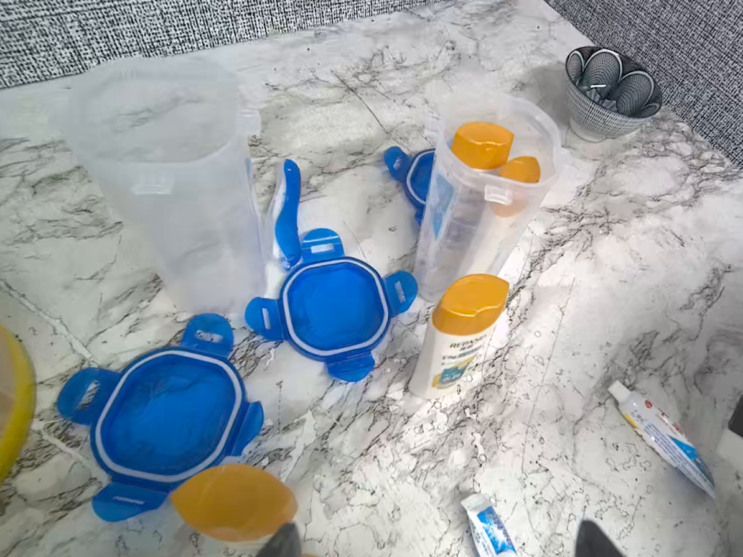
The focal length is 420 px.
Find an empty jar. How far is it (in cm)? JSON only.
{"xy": [168, 184], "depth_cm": 19.1}
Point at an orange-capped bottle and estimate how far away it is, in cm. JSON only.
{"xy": [483, 144], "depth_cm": 26.5}
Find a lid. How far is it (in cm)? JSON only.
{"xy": [168, 418], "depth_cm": 26.1}
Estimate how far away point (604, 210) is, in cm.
43.8
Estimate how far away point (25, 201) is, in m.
0.313
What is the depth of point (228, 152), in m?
0.202
